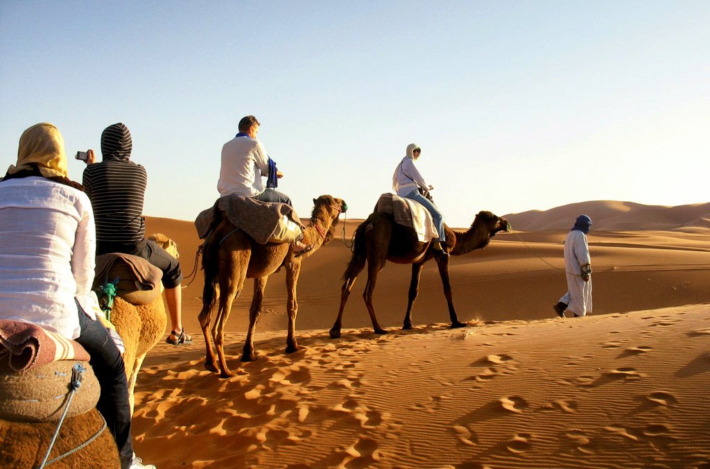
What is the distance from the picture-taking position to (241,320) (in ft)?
56.4

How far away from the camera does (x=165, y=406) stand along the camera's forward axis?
6824 millimetres

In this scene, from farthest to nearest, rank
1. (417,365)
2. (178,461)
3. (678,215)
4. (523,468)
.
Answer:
1. (678,215)
2. (417,365)
3. (178,461)
4. (523,468)

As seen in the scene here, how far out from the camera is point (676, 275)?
18.2 metres

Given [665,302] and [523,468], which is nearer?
[523,468]

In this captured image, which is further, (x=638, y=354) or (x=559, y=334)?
(x=559, y=334)

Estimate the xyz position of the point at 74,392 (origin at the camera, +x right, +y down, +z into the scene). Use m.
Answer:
(-1.35, 0.76, 2.82)

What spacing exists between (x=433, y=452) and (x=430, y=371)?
1809 millimetres

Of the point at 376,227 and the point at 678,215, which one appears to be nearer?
the point at 376,227

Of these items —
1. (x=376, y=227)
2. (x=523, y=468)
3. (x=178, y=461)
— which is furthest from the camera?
(x=376, y=227)

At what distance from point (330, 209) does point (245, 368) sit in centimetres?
282

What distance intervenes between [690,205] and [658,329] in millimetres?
83439

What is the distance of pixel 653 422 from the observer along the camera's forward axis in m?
4.44

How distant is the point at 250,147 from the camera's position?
7.45 meters

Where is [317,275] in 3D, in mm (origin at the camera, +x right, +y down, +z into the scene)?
(-1483, 1620, 22984)

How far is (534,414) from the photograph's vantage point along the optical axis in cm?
494

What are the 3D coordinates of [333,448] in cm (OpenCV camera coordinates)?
(-18, 186, 508)

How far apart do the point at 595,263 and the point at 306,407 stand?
16872 millimetres

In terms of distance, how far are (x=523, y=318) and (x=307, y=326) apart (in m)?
6.07

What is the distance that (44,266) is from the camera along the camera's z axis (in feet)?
9.20

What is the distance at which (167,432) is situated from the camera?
6012 mm

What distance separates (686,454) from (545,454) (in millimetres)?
932

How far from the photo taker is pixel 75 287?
3.03 metres
